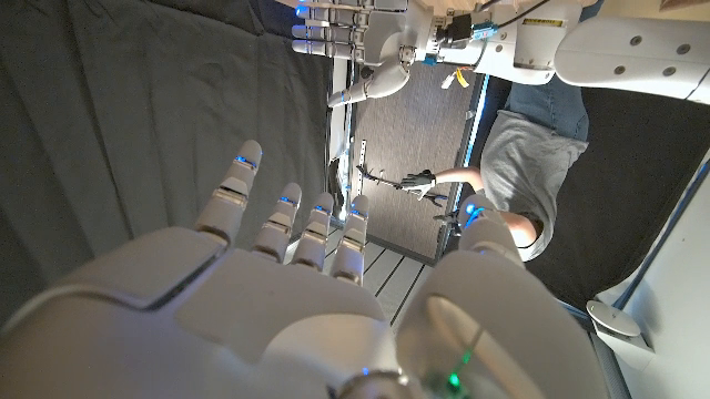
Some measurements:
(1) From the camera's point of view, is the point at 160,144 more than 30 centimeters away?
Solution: Yes.
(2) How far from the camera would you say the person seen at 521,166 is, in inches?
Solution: The camera sees the person seen at 521,166 at a depth of 43.2 inches.
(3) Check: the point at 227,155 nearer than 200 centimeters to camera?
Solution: Yes.
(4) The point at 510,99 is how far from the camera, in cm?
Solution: The range from the camera to the point at 510,99 is 109.7 centimeters.
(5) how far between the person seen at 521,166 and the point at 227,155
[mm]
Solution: The estimated distance from the point at 227,155 to the person seen at 521,166 is 1203 millimeters.
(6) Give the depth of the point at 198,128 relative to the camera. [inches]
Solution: Looking through the camera, the point at 198,128 is about 27.9 inches away.
